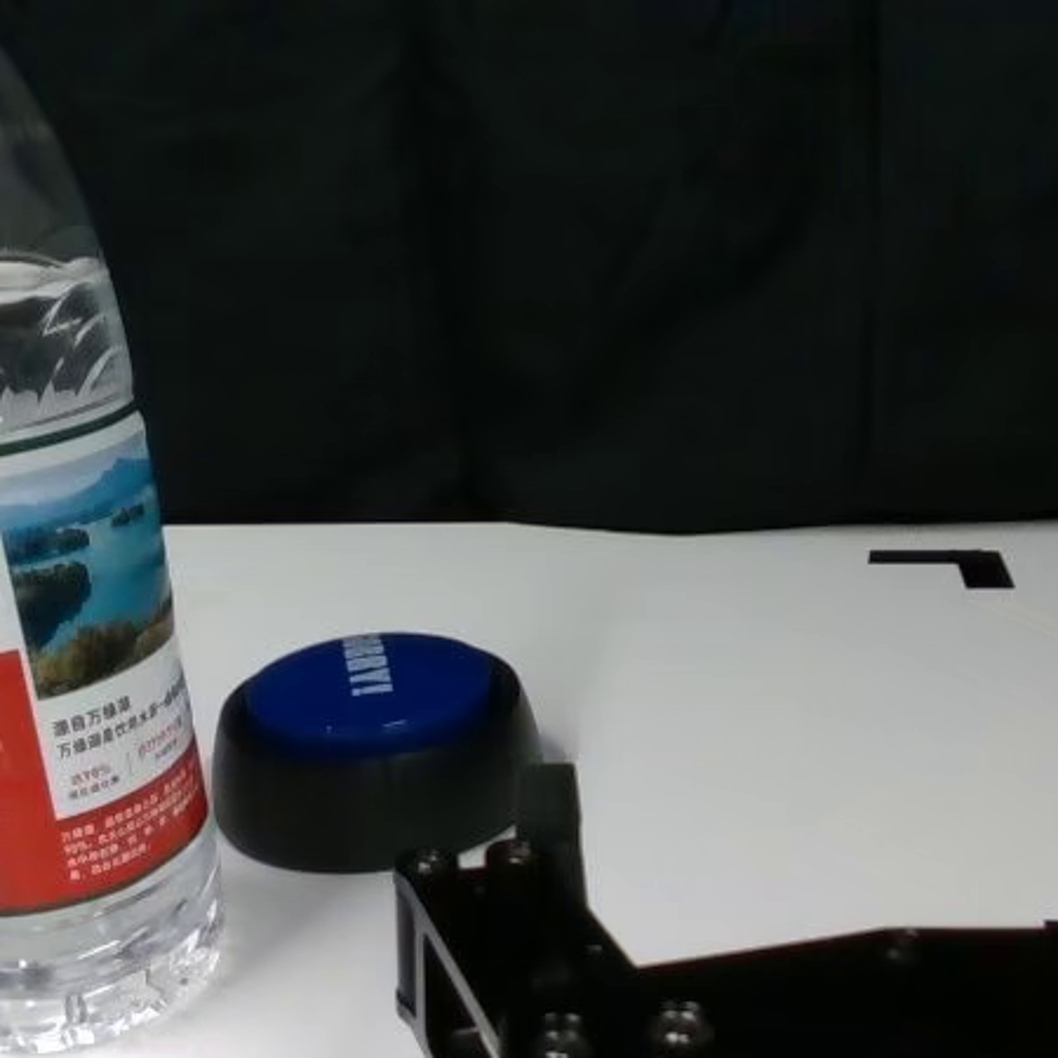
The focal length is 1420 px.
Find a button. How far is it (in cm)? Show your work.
Pixel: (379, 746)
Opposite edges: (215, 753), (537, 753)
Span in the image = 537 - 215 = 322 px
Actual span ≈ 8.2 cm
Depth = focal length × actual span / span in the image = 1420 × 8.2 / 322 = 36.2 cm
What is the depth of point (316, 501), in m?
0.641
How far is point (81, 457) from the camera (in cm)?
25.3
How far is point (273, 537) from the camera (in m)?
0.622
